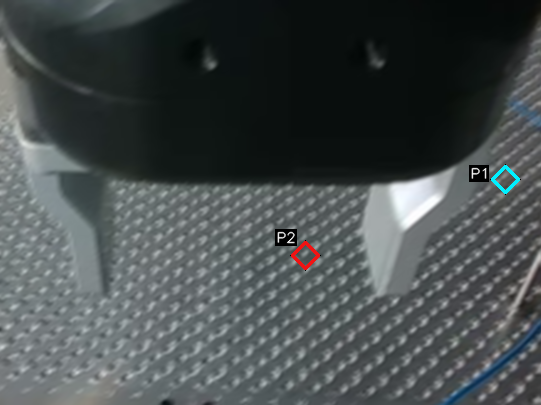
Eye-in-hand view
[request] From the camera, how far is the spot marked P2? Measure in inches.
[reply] 25.9
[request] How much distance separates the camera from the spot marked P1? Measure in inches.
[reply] 30.1
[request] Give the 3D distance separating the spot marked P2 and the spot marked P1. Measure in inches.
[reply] 9.2
